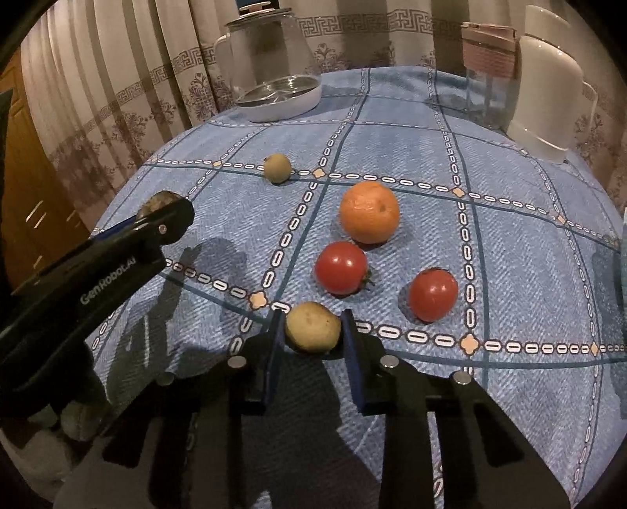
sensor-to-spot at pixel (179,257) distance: 17.7 cm.
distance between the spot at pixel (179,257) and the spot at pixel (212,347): 8.8 cm.
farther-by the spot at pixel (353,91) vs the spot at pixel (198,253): 18.4 cm.
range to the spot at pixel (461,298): 12.2 cm.
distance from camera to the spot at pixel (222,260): 16.8 cm.
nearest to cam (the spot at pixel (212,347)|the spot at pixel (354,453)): The spot at pixel (354,453).
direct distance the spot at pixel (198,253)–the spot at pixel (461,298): 18.8 cm.
